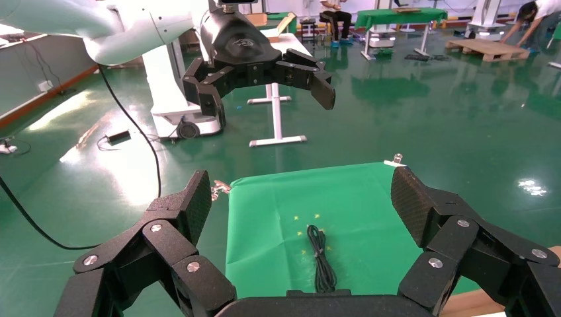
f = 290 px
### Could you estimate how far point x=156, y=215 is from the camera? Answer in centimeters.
The range from the camera to point x=156, y=215 is 10.8 centimeters.

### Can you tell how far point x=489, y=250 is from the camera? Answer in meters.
Point x=489, y=250 sits 0.092 meters from the camera.

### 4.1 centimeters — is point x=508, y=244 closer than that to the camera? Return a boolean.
false

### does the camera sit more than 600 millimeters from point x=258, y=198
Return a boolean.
true

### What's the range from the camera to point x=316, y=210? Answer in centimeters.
Along the camera's viewing axis, point x=316, y=210 is 81.6 centimeters out.

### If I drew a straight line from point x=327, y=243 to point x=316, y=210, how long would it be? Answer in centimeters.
The distance separating point x=327, y=243 and point x=316, y=210 is roughly 12.0 centimeters.

